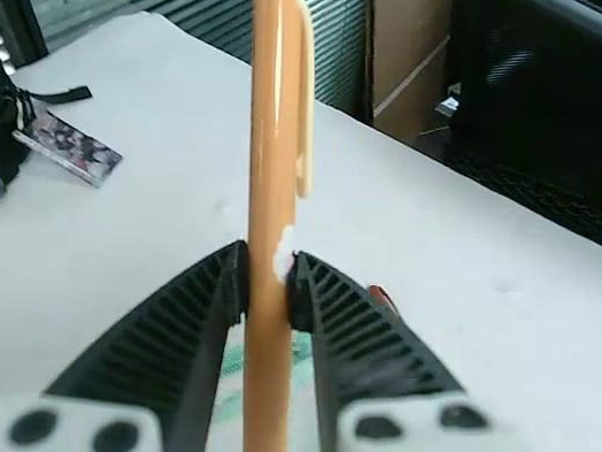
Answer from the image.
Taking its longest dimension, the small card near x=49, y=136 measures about 11 centimetres.
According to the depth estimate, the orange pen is 13 centimetres from the camera.
